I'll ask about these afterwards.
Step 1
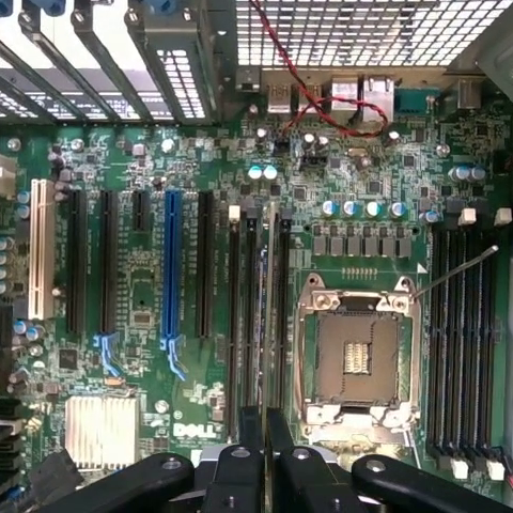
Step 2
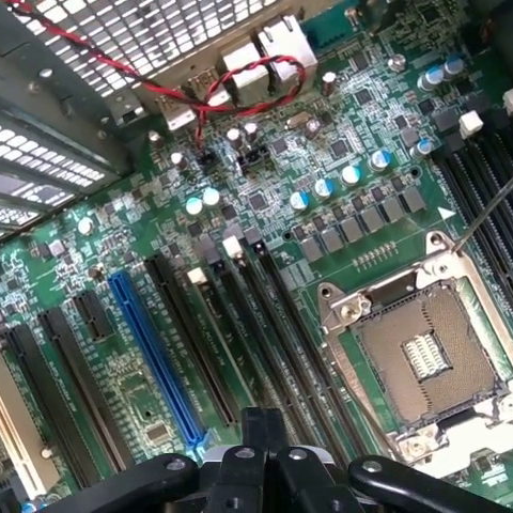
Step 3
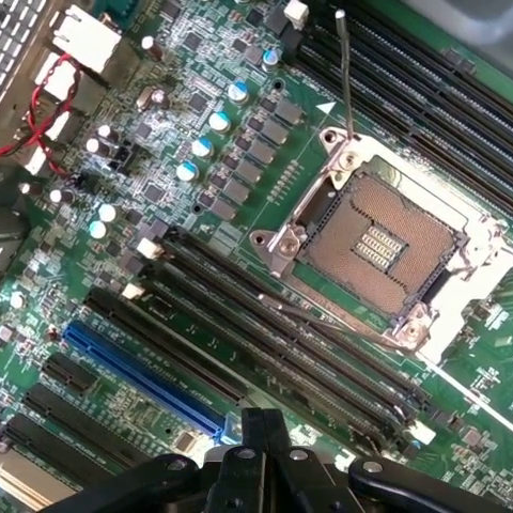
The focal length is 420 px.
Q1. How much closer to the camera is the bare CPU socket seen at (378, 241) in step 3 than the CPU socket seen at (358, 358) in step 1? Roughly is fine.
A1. 7 centimeters.

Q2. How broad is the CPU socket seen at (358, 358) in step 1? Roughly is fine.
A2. 8 centimeters.

